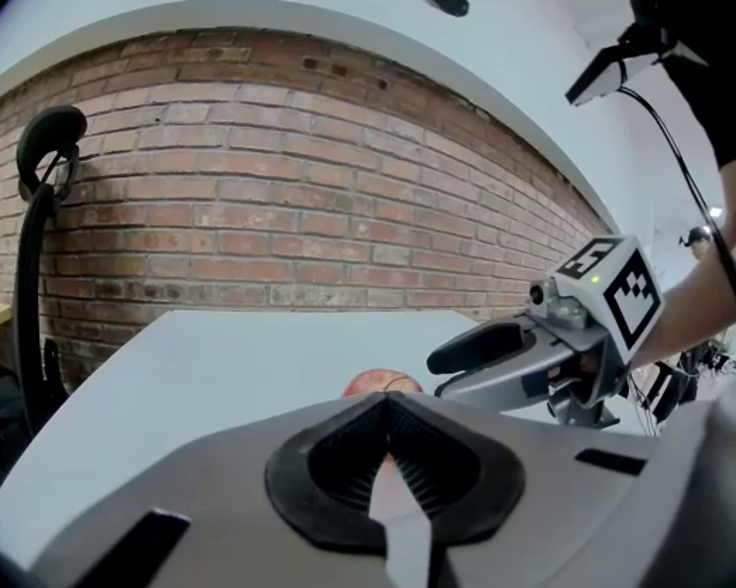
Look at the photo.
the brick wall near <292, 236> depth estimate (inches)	18.5
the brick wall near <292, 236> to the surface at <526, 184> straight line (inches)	35.6
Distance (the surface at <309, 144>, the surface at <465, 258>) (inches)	22.0
